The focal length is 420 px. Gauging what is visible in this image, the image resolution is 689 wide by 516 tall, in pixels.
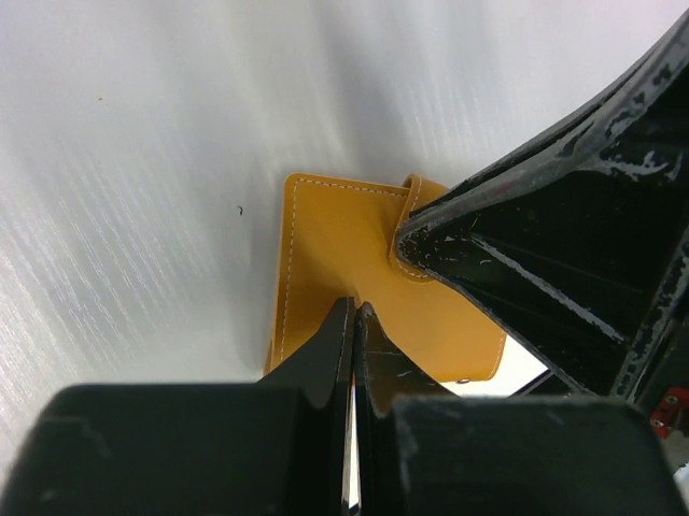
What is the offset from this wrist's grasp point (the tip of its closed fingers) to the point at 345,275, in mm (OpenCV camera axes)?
(-3, -13, 3)

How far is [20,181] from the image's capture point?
11.7cm

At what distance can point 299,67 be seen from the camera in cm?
14.7

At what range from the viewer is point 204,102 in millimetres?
135

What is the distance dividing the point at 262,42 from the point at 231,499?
14.4 cm

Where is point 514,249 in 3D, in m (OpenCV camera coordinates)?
(0.044, -0.002, 0.112)

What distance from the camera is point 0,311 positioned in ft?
0.39

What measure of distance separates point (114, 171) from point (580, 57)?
0.21 meters

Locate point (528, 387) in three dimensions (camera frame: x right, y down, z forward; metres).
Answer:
(0.095, 0.069, 0.223)

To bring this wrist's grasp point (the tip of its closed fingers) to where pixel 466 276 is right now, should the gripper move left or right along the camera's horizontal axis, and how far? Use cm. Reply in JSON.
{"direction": "right", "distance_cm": 3.6}

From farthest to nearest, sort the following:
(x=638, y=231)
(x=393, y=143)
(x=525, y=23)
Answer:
(x=525, y=23) → (x=393, y=143) → (x=638, y=231)

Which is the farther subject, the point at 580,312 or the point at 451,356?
the point at 451,356

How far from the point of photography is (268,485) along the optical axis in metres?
0.03

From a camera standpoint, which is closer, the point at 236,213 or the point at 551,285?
the point at 551,285

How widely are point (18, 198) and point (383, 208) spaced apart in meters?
0.11

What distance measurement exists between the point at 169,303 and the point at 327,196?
0.210ft

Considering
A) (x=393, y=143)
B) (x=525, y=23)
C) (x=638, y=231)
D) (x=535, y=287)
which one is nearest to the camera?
(x=638, y=231)

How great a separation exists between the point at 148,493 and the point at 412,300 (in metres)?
0.14

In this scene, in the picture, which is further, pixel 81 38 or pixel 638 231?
pixel 81 38

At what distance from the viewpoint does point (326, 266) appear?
0.15m

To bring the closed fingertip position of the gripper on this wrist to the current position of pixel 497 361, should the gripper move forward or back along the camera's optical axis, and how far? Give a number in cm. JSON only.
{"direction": "forward", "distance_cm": 3.9}

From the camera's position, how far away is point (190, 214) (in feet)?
0.45

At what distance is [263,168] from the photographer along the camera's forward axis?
0.15 metres

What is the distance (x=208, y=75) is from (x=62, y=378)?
105 mm

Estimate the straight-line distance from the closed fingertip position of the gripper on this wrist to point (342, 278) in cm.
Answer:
1.3

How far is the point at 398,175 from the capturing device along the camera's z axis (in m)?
0.17

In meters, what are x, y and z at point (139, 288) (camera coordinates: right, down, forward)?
(-0.068, 0.010, 0.134)
